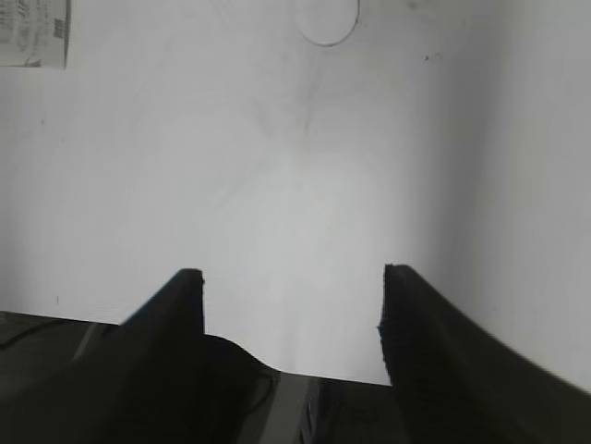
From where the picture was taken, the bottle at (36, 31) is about 27.2 cm away.
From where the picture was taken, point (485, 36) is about 26.7 cm away.
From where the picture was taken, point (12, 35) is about 25.4 cm away.
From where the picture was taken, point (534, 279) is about 30.5 cm away.
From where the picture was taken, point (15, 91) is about 31.2 cm away.
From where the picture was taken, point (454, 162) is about 29.0 cm away.
